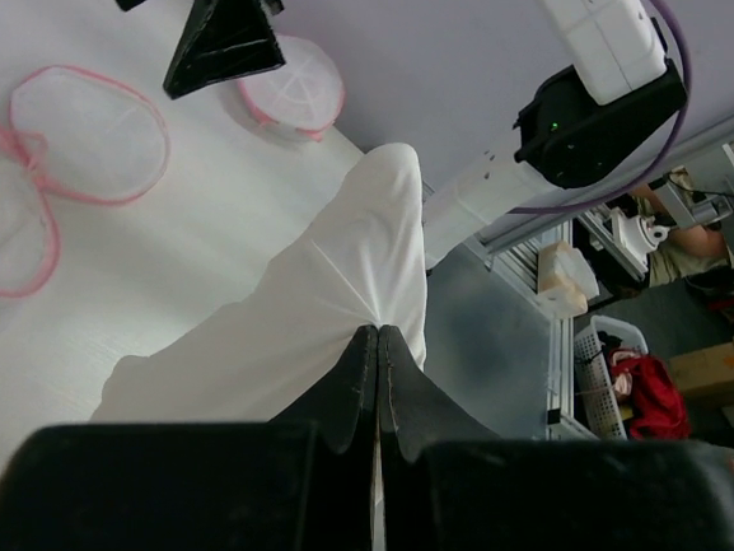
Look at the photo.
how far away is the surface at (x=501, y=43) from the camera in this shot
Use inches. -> 28.1in from the camera.
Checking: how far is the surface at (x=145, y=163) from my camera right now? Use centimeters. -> The camera is 57.6cm from the surface at (x=145, y=163).
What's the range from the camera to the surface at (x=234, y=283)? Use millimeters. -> Roughly 603mm from the viewpoint.
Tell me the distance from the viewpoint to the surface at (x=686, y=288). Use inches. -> 170.2in.
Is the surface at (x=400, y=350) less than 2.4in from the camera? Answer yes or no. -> No.
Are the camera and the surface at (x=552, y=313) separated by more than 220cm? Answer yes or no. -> No.
